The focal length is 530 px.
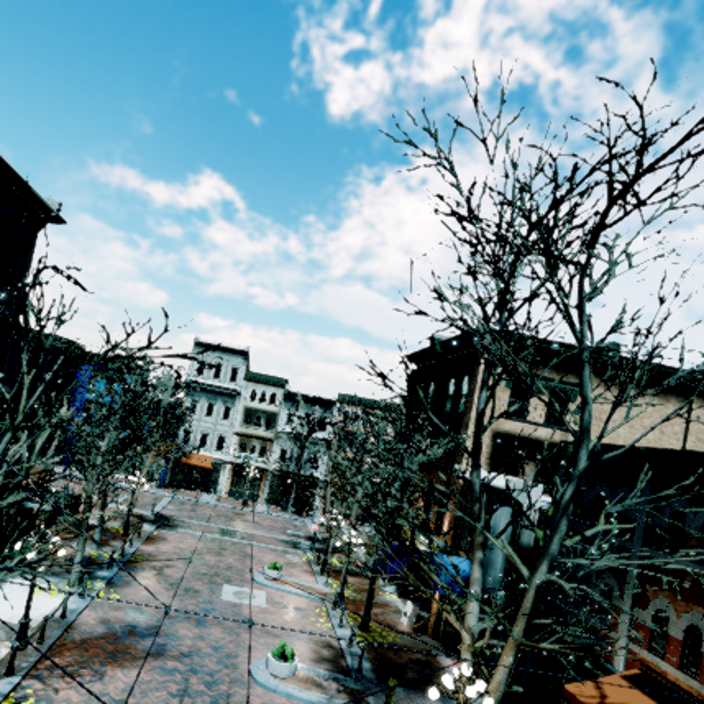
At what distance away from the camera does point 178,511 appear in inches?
1486

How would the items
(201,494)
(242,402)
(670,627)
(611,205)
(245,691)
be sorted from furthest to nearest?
(242,402)
(201,494)
(245,691)
(670,627)
(611,205)

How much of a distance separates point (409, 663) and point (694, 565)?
11.1 meters

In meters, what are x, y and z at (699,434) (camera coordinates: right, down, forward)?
(15.71, 4.01, 25.73)

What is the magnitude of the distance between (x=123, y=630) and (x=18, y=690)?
4767mm

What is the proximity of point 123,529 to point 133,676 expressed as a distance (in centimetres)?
1509

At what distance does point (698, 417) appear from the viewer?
25.8 metres

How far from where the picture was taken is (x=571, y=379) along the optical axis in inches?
992

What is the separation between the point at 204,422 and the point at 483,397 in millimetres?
39268

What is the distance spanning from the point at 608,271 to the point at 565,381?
1367 centimetres

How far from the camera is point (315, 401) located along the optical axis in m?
50.4

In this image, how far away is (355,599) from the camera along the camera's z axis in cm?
2567

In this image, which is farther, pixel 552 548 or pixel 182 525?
pixel 182 525

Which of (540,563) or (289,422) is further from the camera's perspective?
(289,422)

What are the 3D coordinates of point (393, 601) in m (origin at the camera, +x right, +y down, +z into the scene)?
(2.04, 13.23, 26.74)

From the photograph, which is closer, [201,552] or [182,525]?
[201,552]

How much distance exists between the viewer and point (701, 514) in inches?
522

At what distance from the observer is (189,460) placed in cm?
4608

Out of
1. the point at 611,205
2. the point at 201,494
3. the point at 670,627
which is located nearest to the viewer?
the point at 611,205

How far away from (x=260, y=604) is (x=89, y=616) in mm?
7554

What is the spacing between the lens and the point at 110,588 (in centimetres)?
2019

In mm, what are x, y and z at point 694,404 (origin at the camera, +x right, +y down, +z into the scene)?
(15489, 2665, 25854)

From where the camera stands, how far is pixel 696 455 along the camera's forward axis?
13586mm
